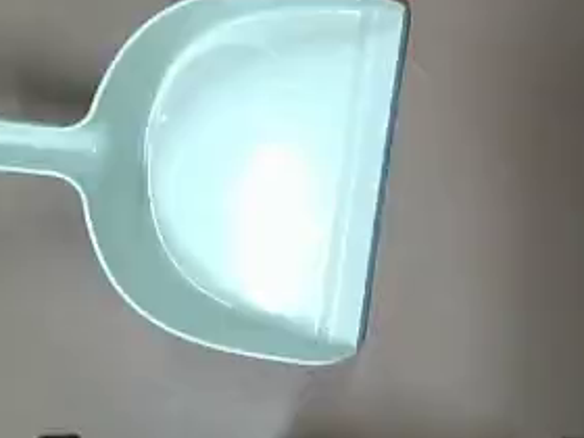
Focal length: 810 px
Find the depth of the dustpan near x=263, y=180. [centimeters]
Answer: 52.3
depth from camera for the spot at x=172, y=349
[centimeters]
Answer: 55.5
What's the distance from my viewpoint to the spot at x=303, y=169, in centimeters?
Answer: 51.8
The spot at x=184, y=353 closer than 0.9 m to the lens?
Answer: yes
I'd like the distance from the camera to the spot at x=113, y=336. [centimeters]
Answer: 56.0
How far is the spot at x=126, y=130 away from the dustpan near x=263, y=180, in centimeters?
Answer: 9.5
